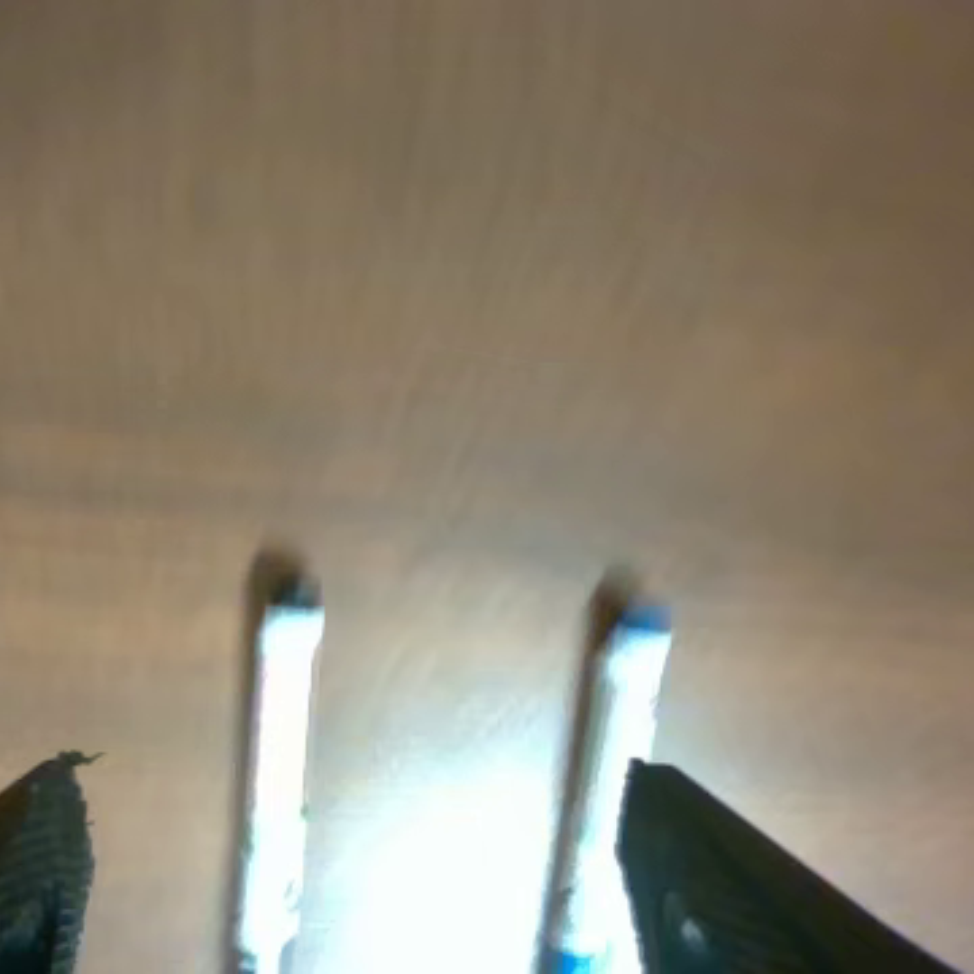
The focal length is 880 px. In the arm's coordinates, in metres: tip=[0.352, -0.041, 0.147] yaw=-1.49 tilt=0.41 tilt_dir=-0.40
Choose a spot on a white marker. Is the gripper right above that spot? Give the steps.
White marker: pixel (293, 623)
Going straight down, the gripper lands at: (253, 575)
Gap right in the image ~ 0.010 m
Gap up in the image ~ -0.012 m
Image right, in the arm's axes = (cos(yaw), sin(yaw)) = (cos(-1.49), sin(-1.49)) = (0.081, -0.997)
Image up, in the arm's axes = (-sin(yaw), cos(yaw)) = (0.997, 0.081)
Move = gap right * image right + gap up * image up = 0.010 * (0.081, -0.997) + (-0.012) * (0.997, 0.081) = (-0.011, -0.011) m
Goal = tip + move = (0.352, -0.041) + (-0.011, -0.011) = (0.341, -0.052) m
Distance to move = sqrt((-0.011)**2 + (-0.011)**2) = 0.016 m
Lined up (within 0.02 m)? 0.016 < 0.02, so yes
